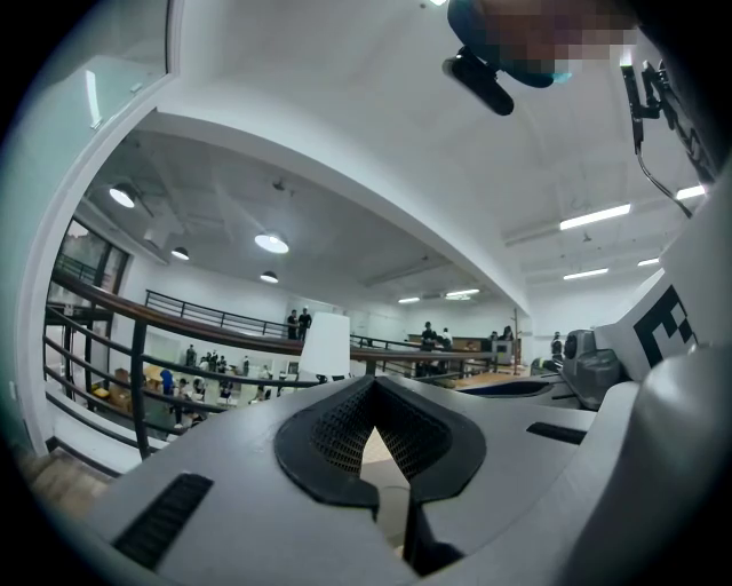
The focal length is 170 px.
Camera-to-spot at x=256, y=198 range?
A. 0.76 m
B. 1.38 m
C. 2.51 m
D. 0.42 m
C. 2.51 m
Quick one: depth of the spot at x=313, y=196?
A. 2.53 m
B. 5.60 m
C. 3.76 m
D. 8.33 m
A. 2.53 m
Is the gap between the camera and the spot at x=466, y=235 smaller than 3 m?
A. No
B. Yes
B. Yes
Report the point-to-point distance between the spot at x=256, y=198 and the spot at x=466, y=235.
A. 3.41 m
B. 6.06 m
A. 3.41 m
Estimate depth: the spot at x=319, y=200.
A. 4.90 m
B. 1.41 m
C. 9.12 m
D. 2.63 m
D. 2.63 m
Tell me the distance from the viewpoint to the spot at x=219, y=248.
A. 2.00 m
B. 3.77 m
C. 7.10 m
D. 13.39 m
B. 3.77 m
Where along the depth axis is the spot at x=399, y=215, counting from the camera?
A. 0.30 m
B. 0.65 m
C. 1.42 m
C. 1.42 m
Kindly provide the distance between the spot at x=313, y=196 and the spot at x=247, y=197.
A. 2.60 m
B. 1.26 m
B. 1.26 m
